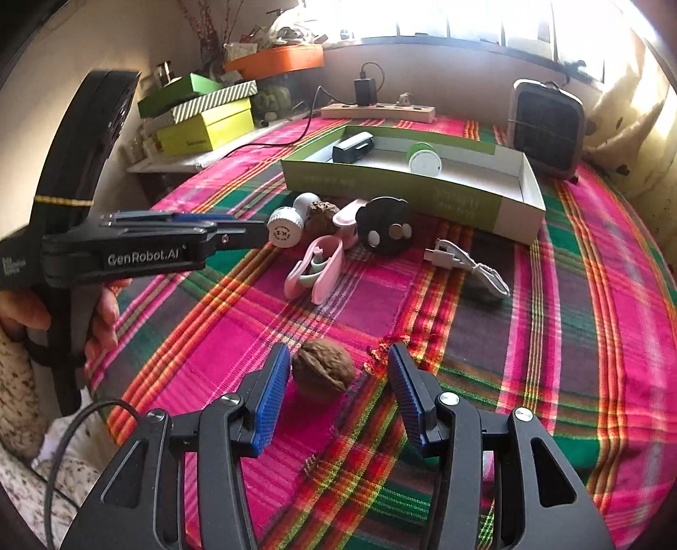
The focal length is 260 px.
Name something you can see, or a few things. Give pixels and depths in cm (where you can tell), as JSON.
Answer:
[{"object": "walnut", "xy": [323, 372], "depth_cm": 10.3}, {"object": "white cable", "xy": [474, 264]}, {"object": "pink clip", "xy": [315, 270], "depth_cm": 16.1}, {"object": "black disc", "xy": [382, 230], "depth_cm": 16.8}]

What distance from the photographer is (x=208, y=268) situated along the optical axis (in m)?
0.196

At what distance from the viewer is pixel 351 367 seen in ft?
0.355

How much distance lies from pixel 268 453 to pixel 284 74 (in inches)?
29.81

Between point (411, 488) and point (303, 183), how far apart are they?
0.831 ft

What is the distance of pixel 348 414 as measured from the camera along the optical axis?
0.110 metres

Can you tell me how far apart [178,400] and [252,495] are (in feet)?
0.228

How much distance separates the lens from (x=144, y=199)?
2.924 feet

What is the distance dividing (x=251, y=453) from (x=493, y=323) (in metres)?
0.138

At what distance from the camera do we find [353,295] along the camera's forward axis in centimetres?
15.8

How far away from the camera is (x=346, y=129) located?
315 millimetres

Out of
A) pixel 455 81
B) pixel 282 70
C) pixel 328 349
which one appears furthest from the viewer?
pixel 282 70

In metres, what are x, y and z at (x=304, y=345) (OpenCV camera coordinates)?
(-0.014, 0.027, 0.115)

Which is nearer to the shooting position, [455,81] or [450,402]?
[450,402]

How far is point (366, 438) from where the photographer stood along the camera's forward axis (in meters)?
0.101

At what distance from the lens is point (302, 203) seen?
19.9cm

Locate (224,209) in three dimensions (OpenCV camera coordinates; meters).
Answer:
(-0.123, -0.083, 0.263)

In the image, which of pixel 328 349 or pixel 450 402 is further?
pixel 328 349
